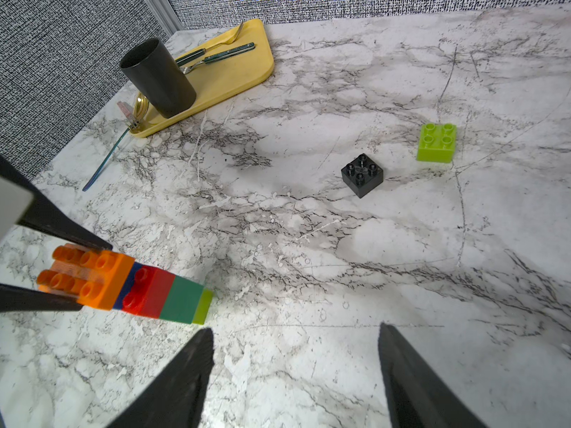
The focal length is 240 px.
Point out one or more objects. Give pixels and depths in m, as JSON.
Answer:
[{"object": "black brick", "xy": [361, 174], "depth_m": 0.248}, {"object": "lime brick", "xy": [436, 143], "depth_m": 0.236}, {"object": "table", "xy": [330, 259], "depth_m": 0.240}]

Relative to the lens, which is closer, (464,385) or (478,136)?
(464,385)

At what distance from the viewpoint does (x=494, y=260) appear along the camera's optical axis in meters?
0.192

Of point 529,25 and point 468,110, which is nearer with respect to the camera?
point 468,110

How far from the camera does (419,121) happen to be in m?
0.277

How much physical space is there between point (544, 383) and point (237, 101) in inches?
18.54

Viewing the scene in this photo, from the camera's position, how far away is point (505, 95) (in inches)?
10.00

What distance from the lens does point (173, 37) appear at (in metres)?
0.686

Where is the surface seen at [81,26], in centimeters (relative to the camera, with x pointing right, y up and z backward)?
(-49.6, 42.7, -58.8)

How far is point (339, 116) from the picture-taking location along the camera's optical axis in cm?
32.4

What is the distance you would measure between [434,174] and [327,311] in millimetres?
170

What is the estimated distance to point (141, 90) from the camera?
42.6 centimetres

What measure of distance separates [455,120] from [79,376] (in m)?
0.498

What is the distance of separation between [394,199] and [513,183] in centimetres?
10.3

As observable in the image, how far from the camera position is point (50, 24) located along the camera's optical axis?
1.800 feet

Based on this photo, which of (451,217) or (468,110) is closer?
(451,217)

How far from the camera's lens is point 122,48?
66.4 centimetres

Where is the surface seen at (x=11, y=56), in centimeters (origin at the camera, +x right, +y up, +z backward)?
(-58.2, 31.2, -52.1)
